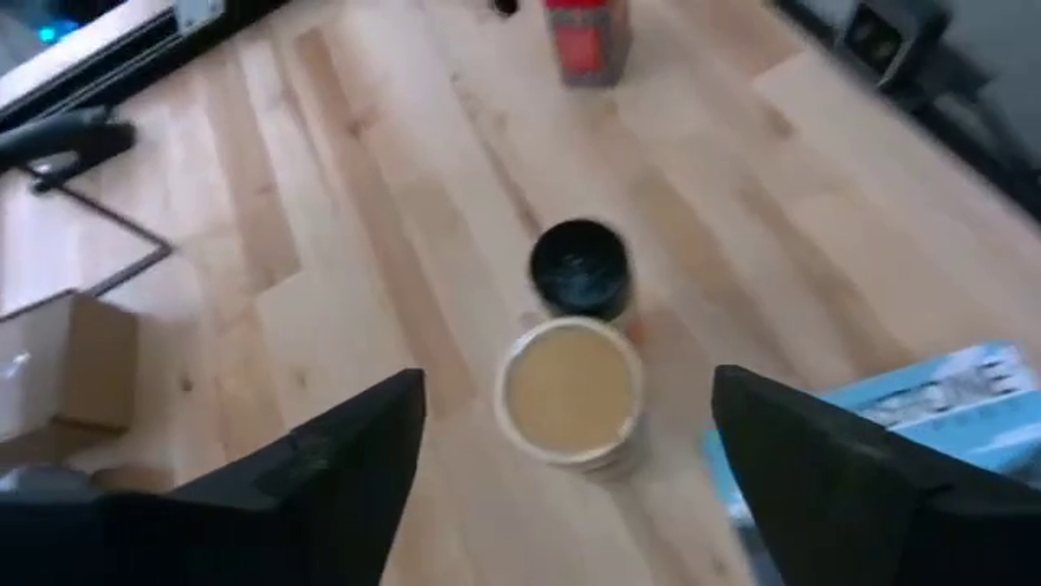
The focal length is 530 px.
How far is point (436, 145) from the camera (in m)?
0.42
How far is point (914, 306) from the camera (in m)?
0.29
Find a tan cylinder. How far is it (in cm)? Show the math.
Location: (568, 391)
Edges: (538, 457), (606, 322)
Apparent size = sqrt((606 - 538)^2 + (457 - 322)^2) = 151 px
Real size ≈ 5.8 cm
Distance = focal length * real size / apparent size = 530 * 5.8 / 151 = 20.4 cm
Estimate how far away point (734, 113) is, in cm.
36.3
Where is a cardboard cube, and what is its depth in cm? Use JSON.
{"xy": [59, 367], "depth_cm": 36.1}
